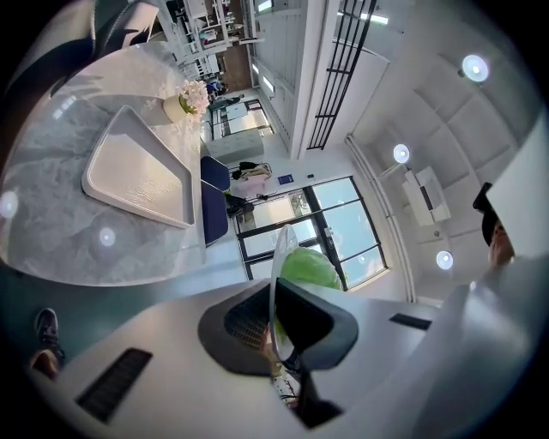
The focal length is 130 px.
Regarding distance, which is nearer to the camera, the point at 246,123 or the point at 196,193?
the point at 196,193

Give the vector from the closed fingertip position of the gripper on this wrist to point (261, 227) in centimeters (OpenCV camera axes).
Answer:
(-40.3, 27.5, 380.8)

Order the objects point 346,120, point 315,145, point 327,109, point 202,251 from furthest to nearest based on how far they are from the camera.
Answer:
point 315,145 → point 346,120 → point 327,109 → point 202,251

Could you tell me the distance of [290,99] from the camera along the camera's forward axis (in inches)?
108.54

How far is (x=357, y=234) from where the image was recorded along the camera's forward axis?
3823 millimetres

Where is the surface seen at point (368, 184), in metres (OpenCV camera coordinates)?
(3.284, -1.122, 3.870)

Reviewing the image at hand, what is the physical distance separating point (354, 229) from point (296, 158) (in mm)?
3090

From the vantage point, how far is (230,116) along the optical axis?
4.356 meters

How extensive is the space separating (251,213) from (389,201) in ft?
14.483

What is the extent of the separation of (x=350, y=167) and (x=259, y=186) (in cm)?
338.7

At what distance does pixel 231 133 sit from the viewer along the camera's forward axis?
444.1 cm

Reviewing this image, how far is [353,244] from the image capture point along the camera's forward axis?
3743 mm

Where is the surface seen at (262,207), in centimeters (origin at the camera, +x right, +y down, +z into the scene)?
(-35.3, -31.0, 404.1)

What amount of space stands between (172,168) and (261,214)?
3.592 metres

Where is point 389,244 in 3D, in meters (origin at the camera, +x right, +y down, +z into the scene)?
(3.843, 0.937, 3.453)

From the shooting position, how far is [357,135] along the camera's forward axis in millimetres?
3795

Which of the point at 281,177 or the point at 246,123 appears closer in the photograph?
the point at 281,177

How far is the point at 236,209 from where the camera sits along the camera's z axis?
3404 millimetres

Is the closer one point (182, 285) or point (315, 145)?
point (182, 285)

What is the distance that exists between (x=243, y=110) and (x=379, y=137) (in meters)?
5.504

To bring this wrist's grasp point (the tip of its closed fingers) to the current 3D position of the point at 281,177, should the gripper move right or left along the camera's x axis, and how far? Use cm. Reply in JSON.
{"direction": "right", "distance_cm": 23.4}

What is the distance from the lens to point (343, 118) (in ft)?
10.284

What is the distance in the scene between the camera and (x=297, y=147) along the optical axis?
374.4 cm

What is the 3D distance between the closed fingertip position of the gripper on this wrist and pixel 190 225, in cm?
45.8

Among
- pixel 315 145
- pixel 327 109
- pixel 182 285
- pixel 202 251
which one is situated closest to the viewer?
pixel 202 251

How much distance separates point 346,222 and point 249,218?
3157 millimetres

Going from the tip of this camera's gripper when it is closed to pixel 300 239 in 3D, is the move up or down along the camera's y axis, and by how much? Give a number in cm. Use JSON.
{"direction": "down", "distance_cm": 64.2}
